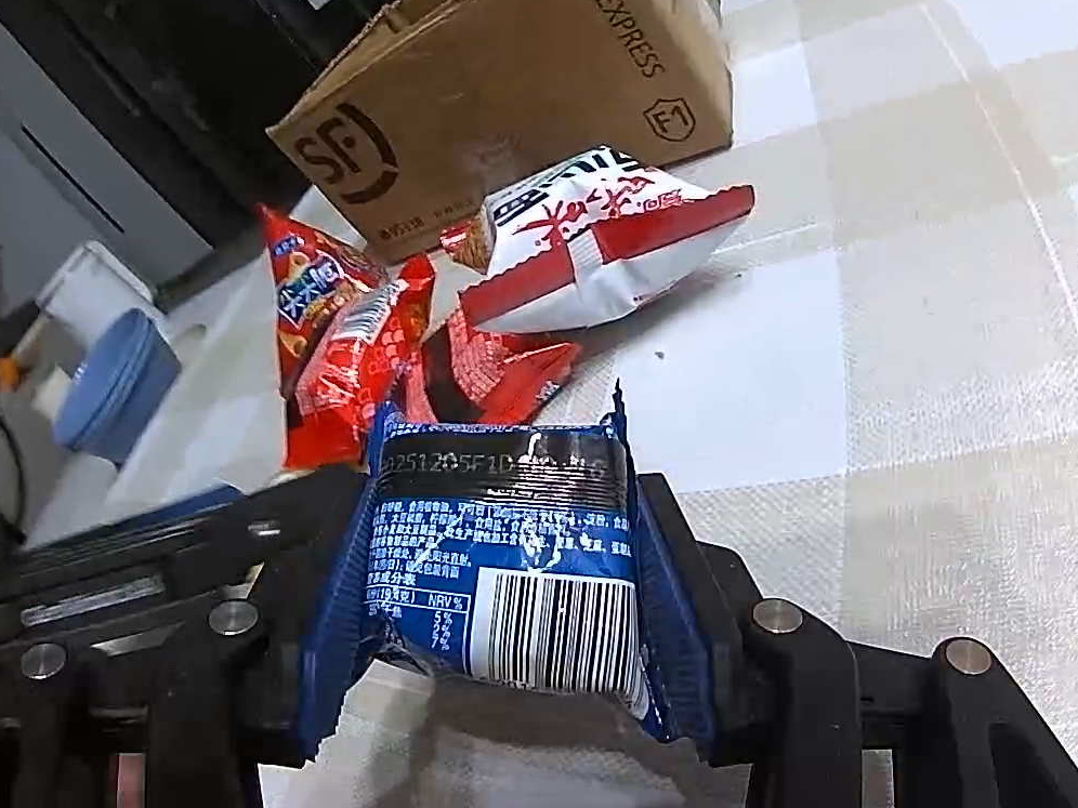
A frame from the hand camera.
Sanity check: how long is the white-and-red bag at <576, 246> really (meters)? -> 0.080 m end to end.
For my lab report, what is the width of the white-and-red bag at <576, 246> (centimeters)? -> I'd estimate 5.0 cm.
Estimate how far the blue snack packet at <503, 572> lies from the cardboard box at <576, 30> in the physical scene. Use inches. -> Around 8.2 in.
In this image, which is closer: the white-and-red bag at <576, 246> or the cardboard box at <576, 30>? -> Closer: the white-and-red bag
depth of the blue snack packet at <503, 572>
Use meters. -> About 0.097 m.
